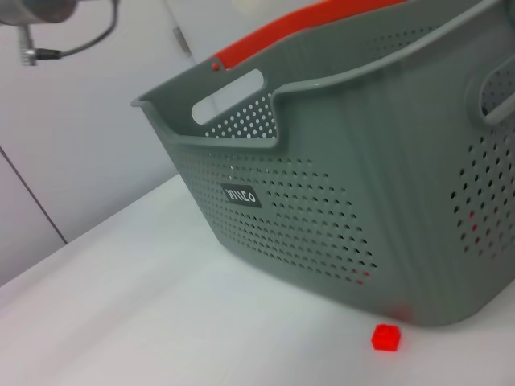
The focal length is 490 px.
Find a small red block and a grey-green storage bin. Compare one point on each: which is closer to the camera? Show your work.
Small red block: pixel (387, 335), depth ≈ 34.7 cm
Grey-green storage bin: pixel (371, 197), depth ≈ 29.8 cm
Depths: 29.8 < 34.7
Closer: grey-green storage bin
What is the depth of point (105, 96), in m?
0.853
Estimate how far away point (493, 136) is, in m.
0.297
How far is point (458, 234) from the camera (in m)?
0.305
